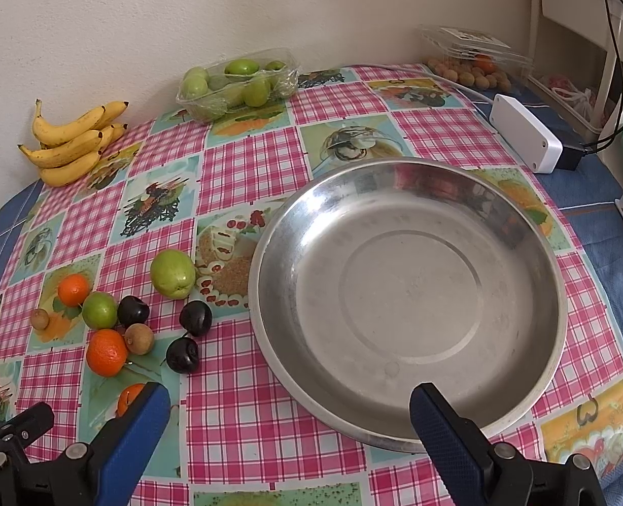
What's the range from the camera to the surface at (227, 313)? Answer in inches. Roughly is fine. approx. 9 inches
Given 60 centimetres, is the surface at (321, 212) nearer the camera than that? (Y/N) Y
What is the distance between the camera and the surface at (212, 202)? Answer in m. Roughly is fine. approx. 0.31 metres
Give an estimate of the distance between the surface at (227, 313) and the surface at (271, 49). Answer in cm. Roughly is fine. approx. 45 centimetres
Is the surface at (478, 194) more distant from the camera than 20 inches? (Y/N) N
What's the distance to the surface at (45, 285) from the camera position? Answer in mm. approx. 292 millimetres
